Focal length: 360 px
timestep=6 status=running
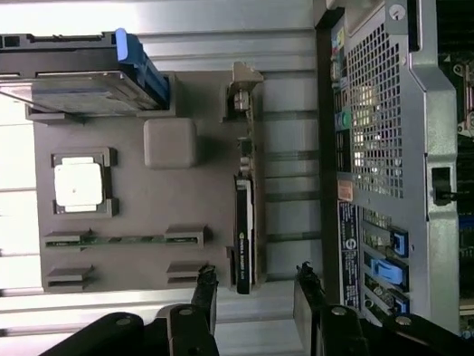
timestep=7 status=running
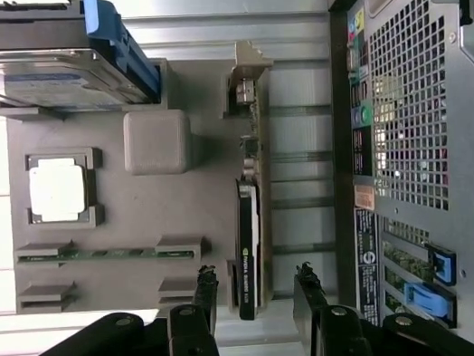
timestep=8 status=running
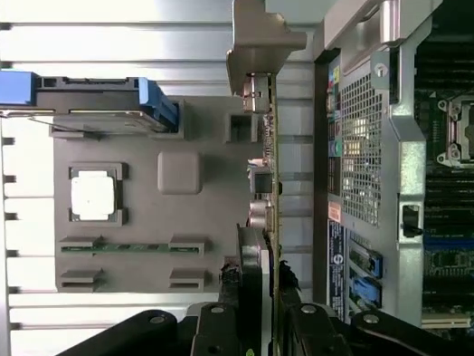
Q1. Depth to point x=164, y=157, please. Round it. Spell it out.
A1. twenty-four centimetres

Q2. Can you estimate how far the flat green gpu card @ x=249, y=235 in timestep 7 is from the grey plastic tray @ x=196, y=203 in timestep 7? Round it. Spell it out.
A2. nine centimetres

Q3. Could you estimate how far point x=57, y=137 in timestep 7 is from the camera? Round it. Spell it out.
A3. twenty-nine centimetres

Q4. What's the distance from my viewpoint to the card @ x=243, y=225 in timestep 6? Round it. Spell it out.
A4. twenty-seven centimetres

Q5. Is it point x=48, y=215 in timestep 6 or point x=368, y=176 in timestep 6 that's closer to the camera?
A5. point x=368, y=176 in timestep 6

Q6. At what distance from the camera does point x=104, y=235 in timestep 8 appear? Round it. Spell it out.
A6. thirty-seven centimetres

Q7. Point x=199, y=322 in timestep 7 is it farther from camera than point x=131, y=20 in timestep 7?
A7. no

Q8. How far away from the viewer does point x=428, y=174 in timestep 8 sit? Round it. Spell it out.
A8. thirty-seven centimetres

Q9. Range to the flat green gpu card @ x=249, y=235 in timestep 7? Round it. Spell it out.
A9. twenty-three centimetres

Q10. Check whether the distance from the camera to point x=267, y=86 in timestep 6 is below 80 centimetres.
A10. yes

